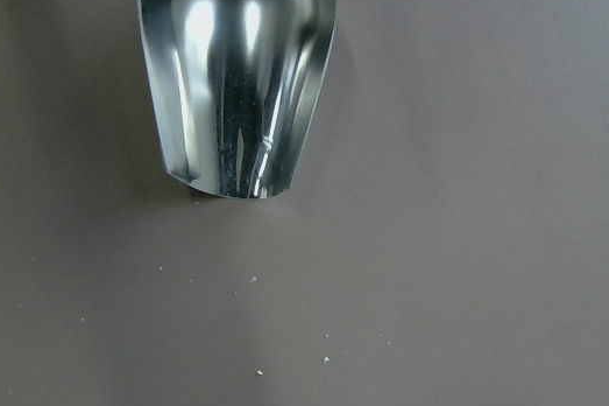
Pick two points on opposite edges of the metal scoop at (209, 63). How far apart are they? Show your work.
Physical span ≈ 9.2 cm
Opposite edges: (146, 63), (327, 63)
Span in the image = 327 - 146 = 181 px
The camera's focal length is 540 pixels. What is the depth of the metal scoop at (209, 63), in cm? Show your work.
Depth = focal length · physical span / span in the image = 540 · 9.2 / 181 = 27.4 cm
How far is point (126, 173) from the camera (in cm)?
30.6
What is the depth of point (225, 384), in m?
0.315
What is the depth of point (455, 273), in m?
0.313
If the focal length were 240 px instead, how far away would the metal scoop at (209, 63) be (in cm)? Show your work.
Depth = focal length · physical span / span in the image = 240 · 9.2 / 181 = 12.2 cm
